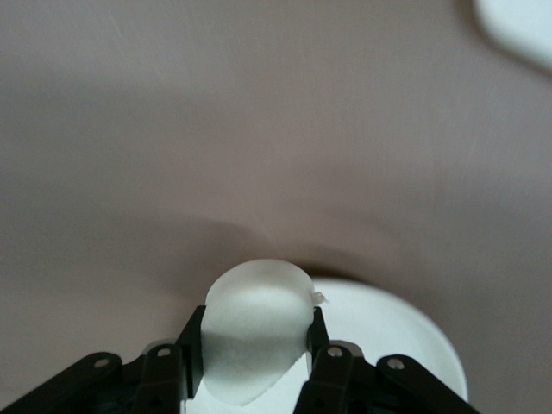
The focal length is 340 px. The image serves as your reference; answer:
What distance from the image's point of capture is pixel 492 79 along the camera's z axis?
0.592 ft

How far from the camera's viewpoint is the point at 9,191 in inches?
8.28

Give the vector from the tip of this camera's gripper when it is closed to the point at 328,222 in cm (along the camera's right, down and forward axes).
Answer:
(4.1, -5.5, 4.2)

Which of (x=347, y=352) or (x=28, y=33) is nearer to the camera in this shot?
(x=347, y=352)

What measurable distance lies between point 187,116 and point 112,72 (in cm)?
4.8

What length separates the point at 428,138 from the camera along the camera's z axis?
7.49 inches

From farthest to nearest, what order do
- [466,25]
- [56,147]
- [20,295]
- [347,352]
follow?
[20,295], [56,147], [466,25], [347,352]

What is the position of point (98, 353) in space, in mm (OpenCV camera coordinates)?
(-60, 47, 110)

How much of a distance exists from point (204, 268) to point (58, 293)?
0.106 meters

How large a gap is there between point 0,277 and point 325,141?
0.236 m

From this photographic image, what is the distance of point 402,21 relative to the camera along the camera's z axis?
175 millimetres

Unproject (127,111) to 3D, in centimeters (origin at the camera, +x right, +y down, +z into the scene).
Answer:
(-8.8, -5.8, 19.4)

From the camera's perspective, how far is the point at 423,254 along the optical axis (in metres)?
0.210

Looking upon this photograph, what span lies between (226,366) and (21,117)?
0.618 ft

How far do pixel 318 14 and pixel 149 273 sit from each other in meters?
0.187

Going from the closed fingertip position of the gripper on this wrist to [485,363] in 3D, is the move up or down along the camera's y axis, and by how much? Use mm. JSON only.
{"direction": "down", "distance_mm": 44}

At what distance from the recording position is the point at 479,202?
0.199 metres

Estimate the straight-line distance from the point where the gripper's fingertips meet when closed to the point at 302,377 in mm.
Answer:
97

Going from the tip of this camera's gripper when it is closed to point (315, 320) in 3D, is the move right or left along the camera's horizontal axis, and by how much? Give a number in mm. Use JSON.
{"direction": "right", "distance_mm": 26}

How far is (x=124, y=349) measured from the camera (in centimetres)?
23.9

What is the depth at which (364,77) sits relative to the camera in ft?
0.600

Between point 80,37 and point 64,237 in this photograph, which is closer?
point 80,37

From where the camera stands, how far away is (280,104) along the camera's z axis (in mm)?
189

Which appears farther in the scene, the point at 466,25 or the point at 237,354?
the point at 466,25

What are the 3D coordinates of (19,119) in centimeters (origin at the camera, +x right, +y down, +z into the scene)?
(-15.5, -5.4, 19.8)

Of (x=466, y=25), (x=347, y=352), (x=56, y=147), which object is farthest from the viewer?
(x=56, y=147)

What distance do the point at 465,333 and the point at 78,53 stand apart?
0.296 meters
